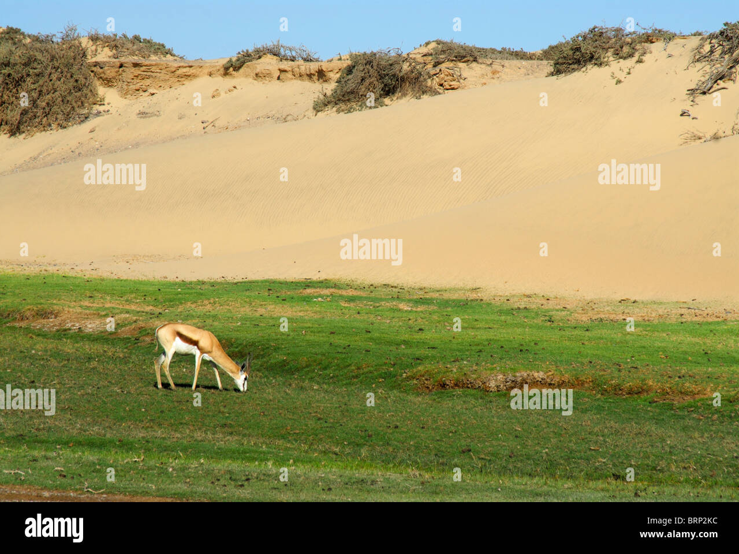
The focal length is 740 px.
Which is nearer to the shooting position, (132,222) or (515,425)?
(515,425)

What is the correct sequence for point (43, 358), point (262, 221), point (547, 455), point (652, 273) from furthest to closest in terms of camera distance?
point (262, 221), point (652, 273), point (43, 358), point (547, 455)

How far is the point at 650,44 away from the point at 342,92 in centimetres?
2612

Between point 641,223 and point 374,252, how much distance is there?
46.3 ft

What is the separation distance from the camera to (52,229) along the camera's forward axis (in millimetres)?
50582

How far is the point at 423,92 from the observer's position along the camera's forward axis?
6593 cm

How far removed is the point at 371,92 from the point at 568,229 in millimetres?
31763

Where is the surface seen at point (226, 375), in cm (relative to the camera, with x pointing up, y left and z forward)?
(-228, 332, 1710)

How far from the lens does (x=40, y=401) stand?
1382 centimetres

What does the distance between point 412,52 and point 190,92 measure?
73.7 feet

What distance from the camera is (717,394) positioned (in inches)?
565

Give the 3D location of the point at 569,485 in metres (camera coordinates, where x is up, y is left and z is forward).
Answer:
(-2.75, -2.63, 9.71)

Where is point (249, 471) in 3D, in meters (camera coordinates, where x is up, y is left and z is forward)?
(-2.52, 1.56, 9.59)

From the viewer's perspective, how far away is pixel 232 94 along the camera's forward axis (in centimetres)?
7197

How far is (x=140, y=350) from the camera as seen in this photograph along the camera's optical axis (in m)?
20.1

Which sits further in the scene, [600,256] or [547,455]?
[600,256]

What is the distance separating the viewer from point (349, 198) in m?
50.1

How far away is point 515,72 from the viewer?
7303 cm

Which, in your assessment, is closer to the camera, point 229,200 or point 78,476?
point 78,476

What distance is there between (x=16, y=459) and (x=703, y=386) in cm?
1264

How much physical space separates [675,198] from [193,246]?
2899cm

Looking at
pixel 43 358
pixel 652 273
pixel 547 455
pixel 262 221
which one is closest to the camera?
pixel 547 455

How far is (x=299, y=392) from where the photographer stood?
15761 millimetres
